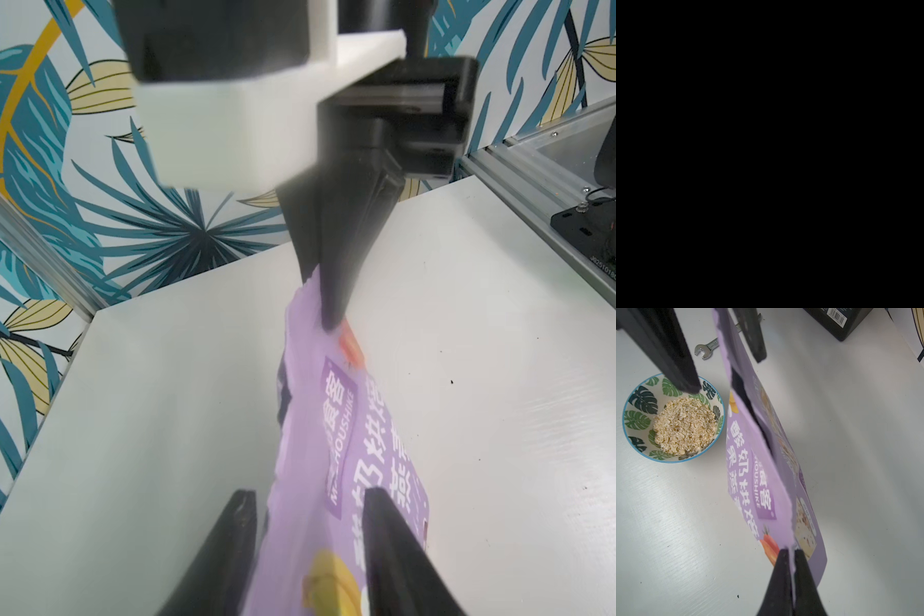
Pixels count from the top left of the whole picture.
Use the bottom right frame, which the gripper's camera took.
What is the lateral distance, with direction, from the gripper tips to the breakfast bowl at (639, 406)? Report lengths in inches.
8.1 inches left.
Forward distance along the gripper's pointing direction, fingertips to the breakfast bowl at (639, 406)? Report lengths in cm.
17.3 centimeters.
